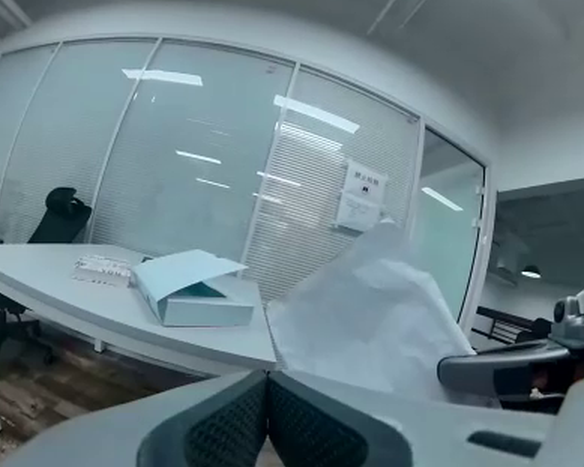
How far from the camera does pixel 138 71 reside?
51.17 inches

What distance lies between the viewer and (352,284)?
0.214m

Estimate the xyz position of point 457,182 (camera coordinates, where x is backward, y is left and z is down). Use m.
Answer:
(-1.915, -1.536, -0.500)

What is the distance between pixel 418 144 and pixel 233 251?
66.80 inches

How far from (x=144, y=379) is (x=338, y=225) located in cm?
161.6

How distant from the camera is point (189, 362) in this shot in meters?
0.385

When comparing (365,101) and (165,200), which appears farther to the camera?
(365,101)

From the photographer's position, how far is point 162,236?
50.89 inches

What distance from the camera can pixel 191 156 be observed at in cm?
136.3

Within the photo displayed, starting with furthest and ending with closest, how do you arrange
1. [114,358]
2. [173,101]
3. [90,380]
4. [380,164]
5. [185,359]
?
[380,164] > [173,101] > [114,358] > [90,380] > [185,359]

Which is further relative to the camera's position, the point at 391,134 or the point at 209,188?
the point at 391,134

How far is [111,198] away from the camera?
4.015ft

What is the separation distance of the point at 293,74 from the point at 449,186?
1613 mm

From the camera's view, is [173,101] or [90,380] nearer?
[90,380]

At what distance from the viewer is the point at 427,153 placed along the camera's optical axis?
6.022 feet

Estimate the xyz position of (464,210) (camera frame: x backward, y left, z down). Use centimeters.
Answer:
(-192.4, -162.5, -24.5)

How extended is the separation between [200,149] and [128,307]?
3.996 feet

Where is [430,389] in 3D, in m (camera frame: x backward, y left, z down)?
(-0.156, -0.124, 0.130)

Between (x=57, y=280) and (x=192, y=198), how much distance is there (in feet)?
3.323

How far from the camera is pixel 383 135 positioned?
66.82 inches

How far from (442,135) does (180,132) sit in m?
2.147

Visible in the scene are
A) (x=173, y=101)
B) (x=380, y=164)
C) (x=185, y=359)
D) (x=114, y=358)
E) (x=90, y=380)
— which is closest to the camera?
(x=185, y=359)

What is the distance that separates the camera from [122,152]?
4.116 ft
